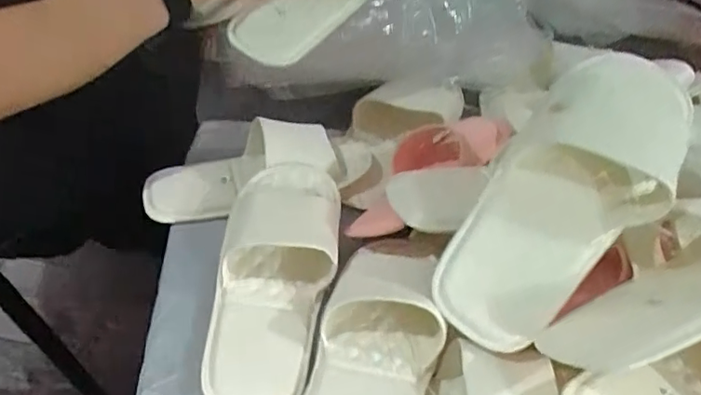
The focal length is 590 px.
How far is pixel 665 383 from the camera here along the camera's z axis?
0.43 meters

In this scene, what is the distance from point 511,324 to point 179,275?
289 mm

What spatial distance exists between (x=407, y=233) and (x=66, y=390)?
89.2 centimetres

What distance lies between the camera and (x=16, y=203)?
0.75 m

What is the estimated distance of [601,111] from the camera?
0.47 metres

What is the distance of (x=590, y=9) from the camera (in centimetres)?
87.8

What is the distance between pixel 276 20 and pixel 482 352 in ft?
1.43

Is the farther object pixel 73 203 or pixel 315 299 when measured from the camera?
pixel 73 203

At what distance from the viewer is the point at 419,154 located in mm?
651

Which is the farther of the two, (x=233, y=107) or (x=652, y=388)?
(x=233, y=107)

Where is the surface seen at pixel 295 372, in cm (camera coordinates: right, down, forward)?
(-4.2, 13.4, 45.5)

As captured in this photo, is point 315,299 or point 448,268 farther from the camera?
point 315,299

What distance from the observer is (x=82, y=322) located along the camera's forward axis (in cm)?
122.3

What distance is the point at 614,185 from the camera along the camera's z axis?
1.566 feet

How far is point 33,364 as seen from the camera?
110.5 cm

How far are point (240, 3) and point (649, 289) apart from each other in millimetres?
480

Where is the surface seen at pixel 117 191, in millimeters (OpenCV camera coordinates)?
(-296, -8, 745)

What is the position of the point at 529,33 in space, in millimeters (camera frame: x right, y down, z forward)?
(230, -211, 765)

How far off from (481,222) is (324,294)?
147 mm

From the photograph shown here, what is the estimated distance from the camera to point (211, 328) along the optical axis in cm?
47.9

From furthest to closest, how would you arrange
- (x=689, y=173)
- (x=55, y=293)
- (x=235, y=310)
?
(x=55, y=293) → (x=689, y=173) → (x=235, y=310)

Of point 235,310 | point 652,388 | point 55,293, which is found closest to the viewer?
point 652,388

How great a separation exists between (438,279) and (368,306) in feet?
0.25
